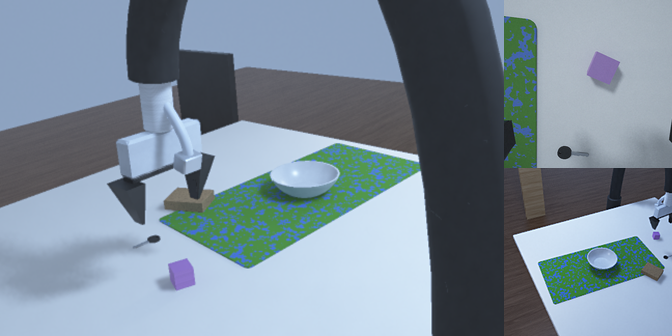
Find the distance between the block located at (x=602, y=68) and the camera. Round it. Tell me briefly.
0.15 meters or so.
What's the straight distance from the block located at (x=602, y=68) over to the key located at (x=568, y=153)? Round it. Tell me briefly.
They're about 0.15 meters apart.
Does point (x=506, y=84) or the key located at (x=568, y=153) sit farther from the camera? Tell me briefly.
The key located at (x=568, y=153) is farther.
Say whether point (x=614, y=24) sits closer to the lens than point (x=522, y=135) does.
Yes
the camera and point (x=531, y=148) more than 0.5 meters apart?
No
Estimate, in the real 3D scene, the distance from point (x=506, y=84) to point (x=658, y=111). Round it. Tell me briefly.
roughly 0.22 meters
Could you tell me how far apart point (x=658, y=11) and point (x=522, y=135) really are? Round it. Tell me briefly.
Best guess: 0.26 meters.
